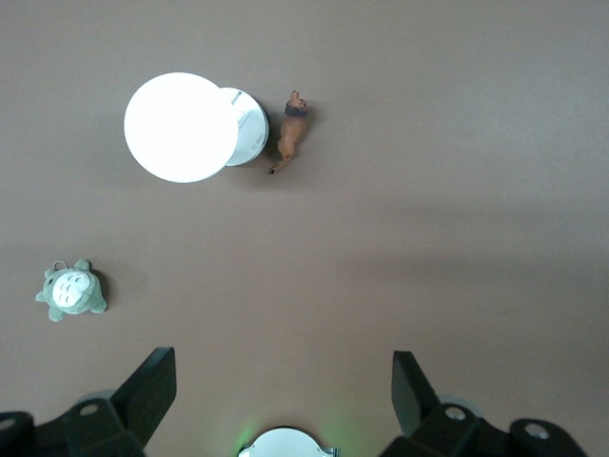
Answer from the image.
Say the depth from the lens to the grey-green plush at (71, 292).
602 mm.

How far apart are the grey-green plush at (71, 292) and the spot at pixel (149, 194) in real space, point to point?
204 mm.

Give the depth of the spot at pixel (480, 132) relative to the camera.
592 mm.

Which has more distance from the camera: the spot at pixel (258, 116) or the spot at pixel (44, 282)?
The spot at pixel (44, 282).

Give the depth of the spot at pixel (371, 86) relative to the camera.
582 mm.

